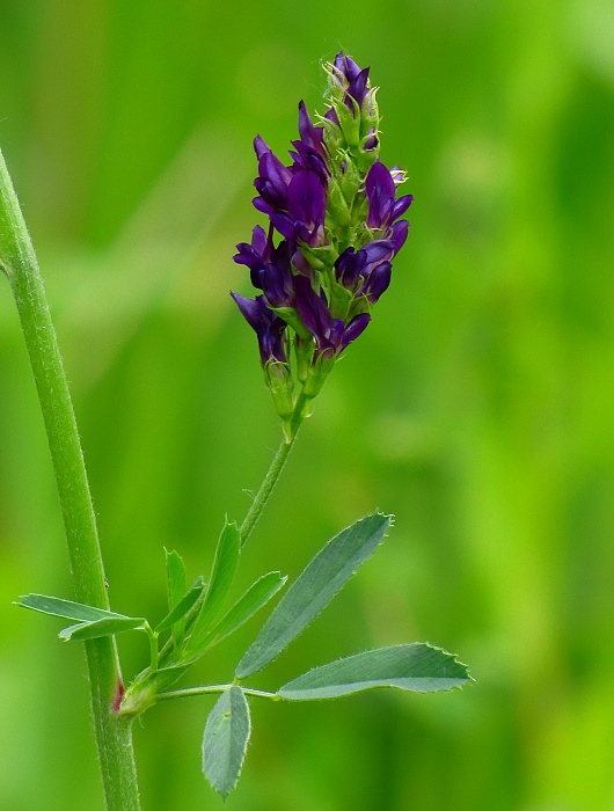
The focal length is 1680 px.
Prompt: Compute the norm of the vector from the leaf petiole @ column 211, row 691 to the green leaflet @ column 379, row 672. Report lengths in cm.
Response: ~1.8 cm.

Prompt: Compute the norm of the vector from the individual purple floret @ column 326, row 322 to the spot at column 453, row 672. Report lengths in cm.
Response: ~3.9 cm.

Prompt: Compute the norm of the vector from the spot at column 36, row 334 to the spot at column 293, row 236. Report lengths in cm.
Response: ~2.9 cm.

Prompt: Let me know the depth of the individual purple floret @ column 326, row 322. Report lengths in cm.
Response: ~17.8 cm.

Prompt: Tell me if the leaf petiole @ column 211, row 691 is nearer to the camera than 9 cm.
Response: No.

